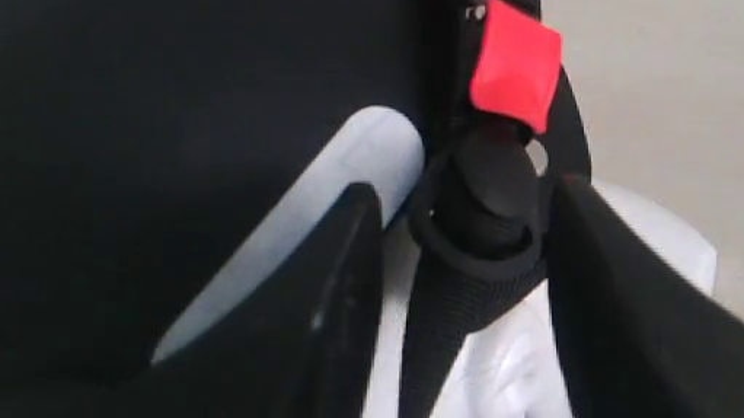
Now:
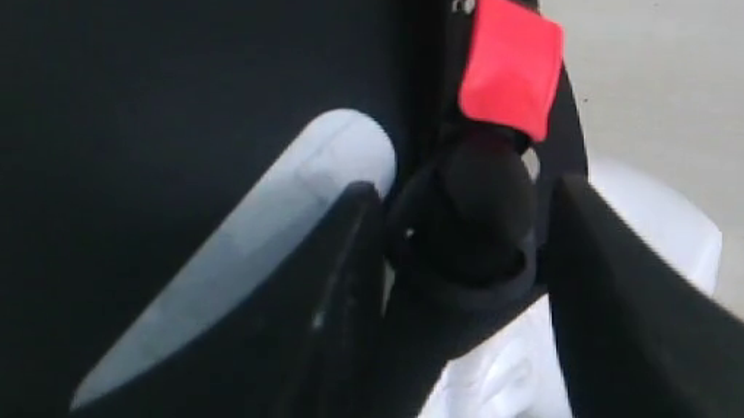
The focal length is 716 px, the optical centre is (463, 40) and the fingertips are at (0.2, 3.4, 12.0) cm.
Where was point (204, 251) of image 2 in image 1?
[265, 225]
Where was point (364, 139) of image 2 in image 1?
[397, 131]
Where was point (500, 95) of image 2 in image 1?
[506, 91]
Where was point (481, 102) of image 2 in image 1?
[490, 96]
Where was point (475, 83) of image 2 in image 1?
[485, 80]
